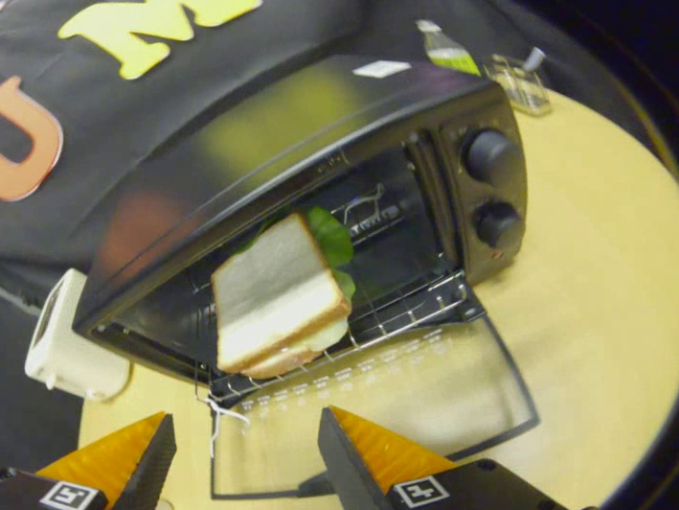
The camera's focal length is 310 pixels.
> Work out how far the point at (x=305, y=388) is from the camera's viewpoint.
10.6 inches
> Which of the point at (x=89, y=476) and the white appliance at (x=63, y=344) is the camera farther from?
the white appliance at (x=63, y=344)
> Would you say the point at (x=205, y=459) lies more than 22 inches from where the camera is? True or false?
false
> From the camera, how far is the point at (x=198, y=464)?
9.0 inches
